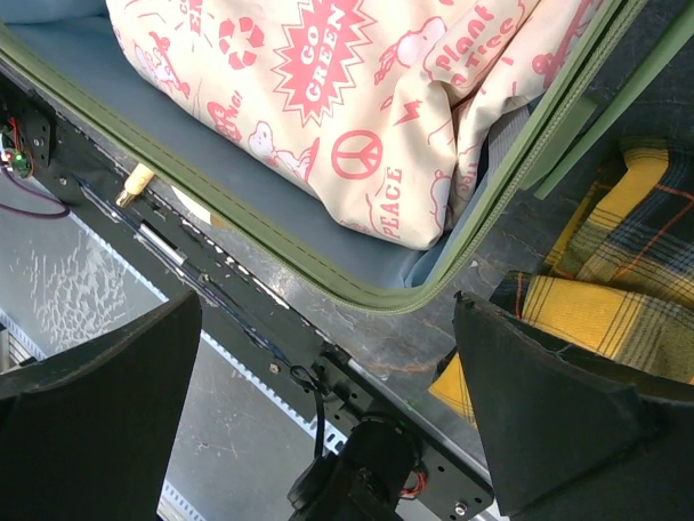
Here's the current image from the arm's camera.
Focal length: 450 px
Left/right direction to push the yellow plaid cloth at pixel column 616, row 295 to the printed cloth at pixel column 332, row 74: left.
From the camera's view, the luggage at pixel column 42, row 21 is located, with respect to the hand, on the left.
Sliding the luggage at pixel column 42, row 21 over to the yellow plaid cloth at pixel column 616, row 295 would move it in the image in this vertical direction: down.
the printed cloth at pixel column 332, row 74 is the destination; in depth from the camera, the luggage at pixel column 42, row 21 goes closer
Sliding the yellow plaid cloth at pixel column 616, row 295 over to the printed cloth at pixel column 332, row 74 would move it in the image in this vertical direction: up.
